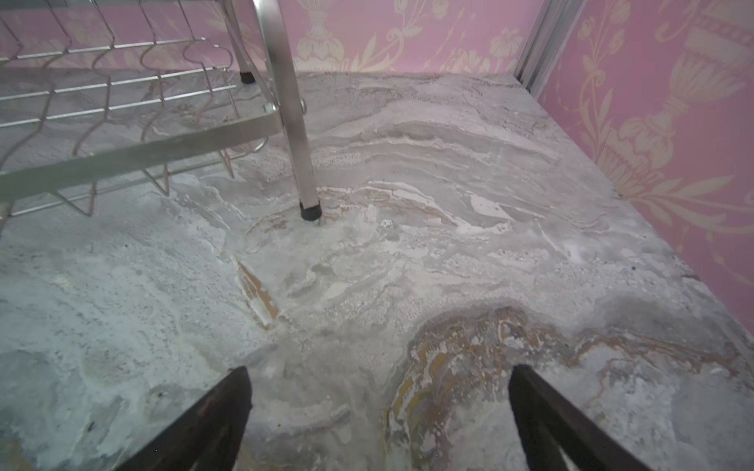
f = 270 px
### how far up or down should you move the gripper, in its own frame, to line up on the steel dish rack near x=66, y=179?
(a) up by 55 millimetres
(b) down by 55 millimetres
a

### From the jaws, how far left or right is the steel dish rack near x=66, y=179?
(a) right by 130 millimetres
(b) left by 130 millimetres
b

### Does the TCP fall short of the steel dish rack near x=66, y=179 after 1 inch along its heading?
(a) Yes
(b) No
a

